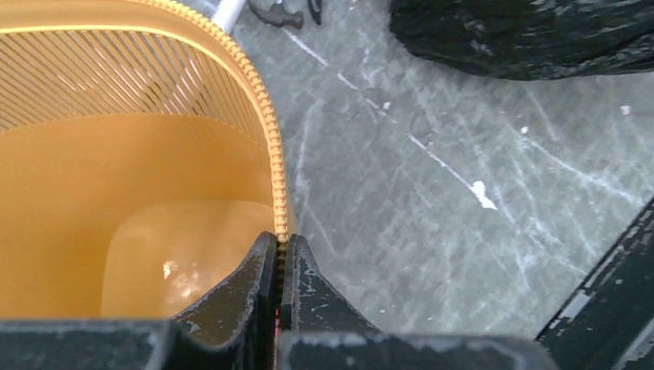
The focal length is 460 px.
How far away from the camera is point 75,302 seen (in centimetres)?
25.4

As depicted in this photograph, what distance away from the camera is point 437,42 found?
0.390 meters

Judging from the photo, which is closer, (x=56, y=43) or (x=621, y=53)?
(x=56, y=43)

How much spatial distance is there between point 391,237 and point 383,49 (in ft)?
0.664

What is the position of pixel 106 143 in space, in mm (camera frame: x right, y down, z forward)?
(-118, -22, 236)

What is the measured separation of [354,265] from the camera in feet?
1.454

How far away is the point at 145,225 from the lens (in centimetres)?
27.0

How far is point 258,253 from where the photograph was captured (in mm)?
118

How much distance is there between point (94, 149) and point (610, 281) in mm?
453

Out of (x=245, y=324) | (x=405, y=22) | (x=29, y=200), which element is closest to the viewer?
(x=245, y=324)

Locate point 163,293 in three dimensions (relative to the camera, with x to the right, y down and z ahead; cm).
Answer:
(-9.6, 6.4, 26.2)

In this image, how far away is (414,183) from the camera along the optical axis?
46.1 cm

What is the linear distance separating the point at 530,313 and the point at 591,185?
14.2 cm

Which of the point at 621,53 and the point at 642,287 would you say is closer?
the point at 621,53

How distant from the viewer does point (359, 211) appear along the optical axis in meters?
0.455

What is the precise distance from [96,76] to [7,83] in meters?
0.044

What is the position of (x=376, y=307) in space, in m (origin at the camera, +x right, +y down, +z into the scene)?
(0.047, 0.117, 0.434)

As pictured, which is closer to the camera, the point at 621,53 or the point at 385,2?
the point at 621,53

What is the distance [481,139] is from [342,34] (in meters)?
0.186

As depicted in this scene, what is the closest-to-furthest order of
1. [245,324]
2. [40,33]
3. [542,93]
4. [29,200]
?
[245,324] < [40,33] < [29,200] < [542,93]

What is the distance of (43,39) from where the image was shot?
186 millimetres

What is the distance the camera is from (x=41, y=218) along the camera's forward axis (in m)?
0.250

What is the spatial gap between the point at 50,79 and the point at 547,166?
436mm
